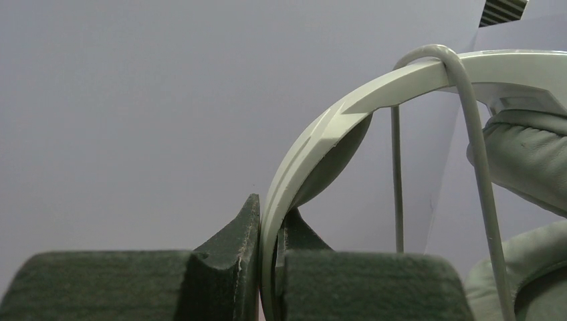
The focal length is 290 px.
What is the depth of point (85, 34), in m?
0.446
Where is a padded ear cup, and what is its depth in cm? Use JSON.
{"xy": [524, 133], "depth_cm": 10.2}
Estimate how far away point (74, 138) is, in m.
0.475
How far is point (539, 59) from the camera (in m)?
0.091
